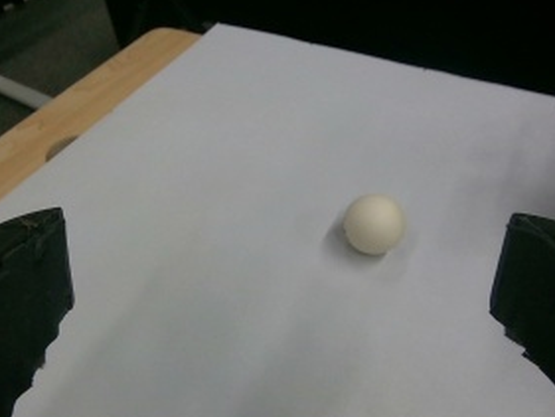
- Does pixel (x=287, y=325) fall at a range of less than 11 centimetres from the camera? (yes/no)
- No.
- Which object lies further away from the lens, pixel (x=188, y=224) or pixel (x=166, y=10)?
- Pixel (x=166, y=10).
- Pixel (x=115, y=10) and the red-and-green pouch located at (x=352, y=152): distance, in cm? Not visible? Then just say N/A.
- N/A
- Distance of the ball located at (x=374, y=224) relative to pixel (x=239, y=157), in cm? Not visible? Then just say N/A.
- Around 13.9 centimetres.
